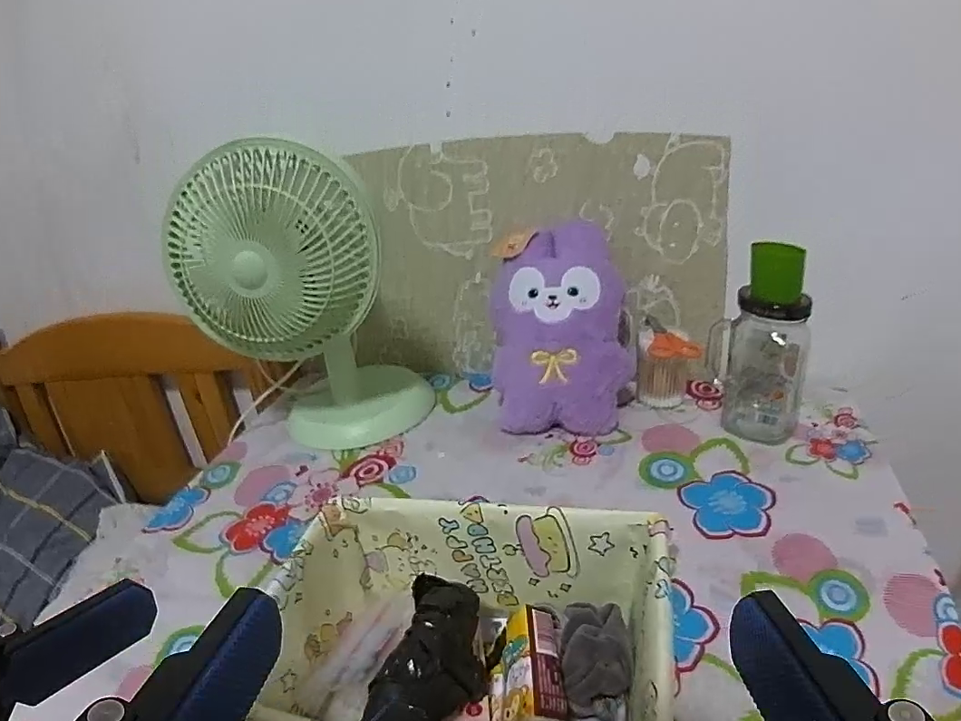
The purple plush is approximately 12 centimetres in width.
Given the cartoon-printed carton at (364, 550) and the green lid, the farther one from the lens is the green lid.
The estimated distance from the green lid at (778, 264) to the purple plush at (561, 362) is 22 centimetres.
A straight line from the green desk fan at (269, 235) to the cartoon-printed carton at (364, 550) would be 27 centimetres long.
